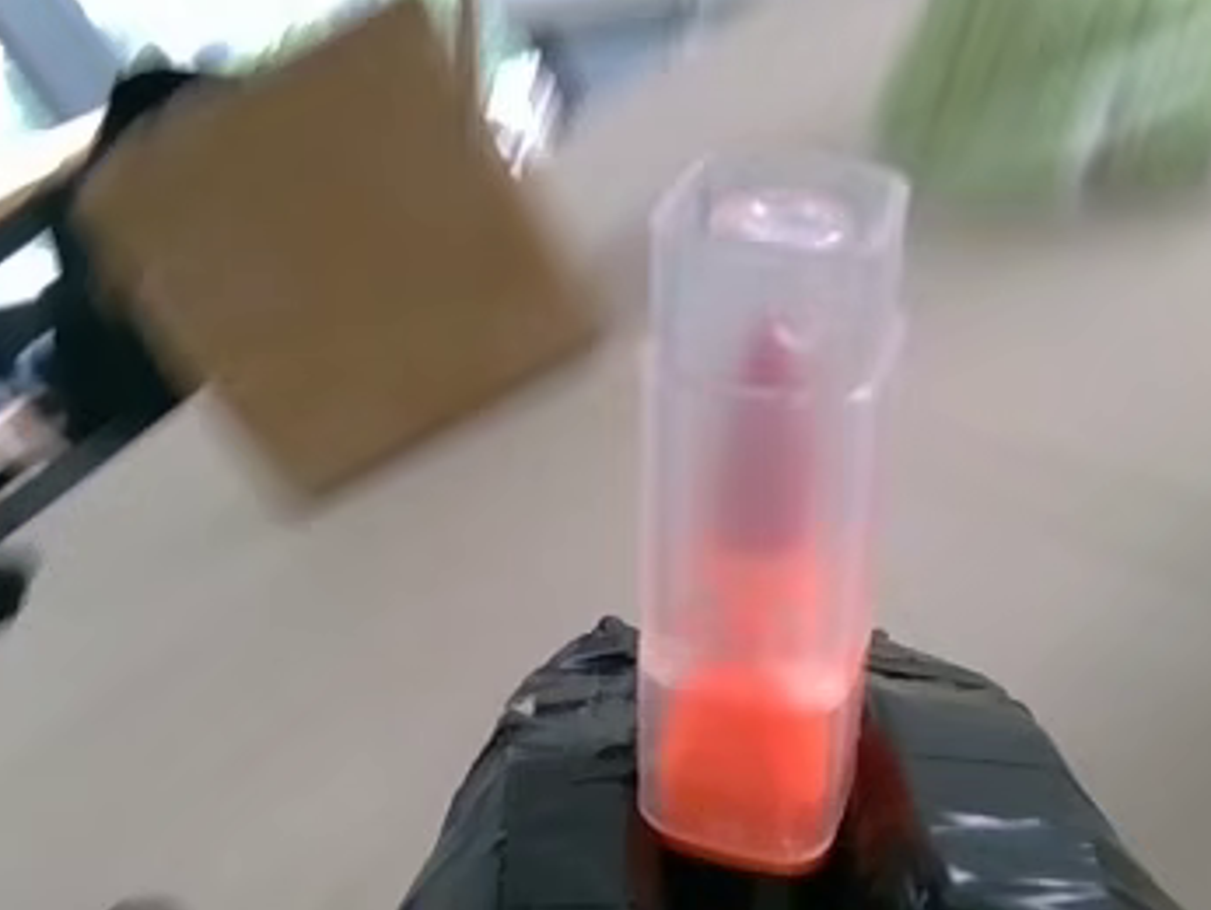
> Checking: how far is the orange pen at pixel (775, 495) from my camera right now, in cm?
6.3
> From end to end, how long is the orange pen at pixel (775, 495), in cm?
3.4
